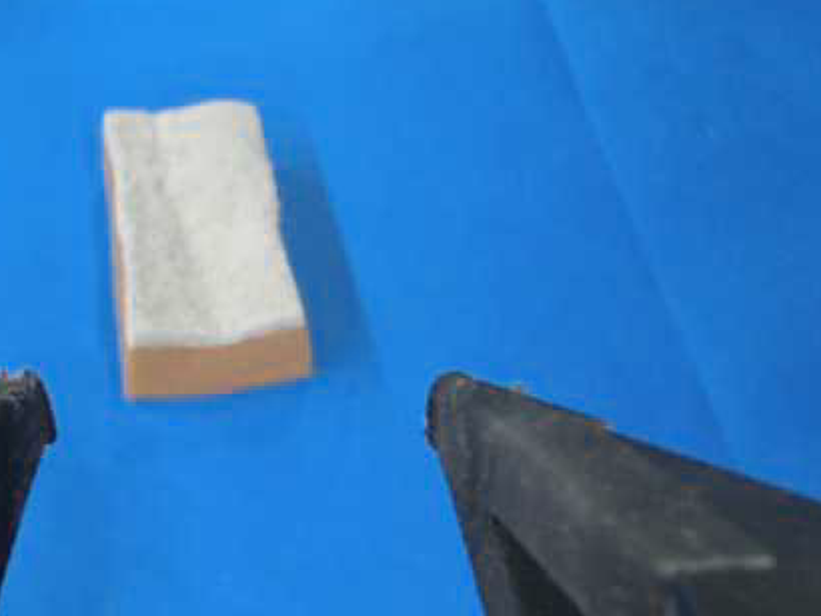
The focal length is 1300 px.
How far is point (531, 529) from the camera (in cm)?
11.7
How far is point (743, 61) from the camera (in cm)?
52.0
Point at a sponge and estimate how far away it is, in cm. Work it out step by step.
Position in the image: (205, 285)
Edge pixels: (113, 257), (280, 241)
Size in pixels = sqrt((280 - 113)**2 + (257 - 241)**2) = 168 px
Physical size ~ 5.4 cm
Distance from the camera = focal length * physical size / size in pixels = 1300 * 5.4 / 168 = 41.8 cm
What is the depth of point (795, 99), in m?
0.51
